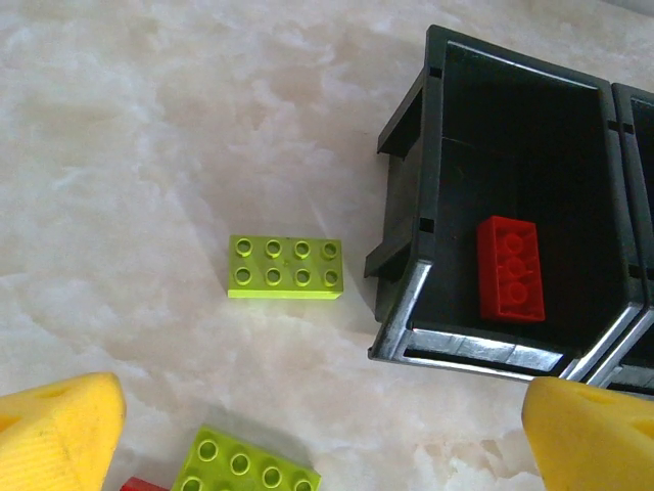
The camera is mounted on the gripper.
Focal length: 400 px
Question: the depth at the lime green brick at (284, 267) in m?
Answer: 0.223

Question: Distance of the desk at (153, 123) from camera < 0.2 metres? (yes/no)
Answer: No

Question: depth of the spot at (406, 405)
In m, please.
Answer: 0.232

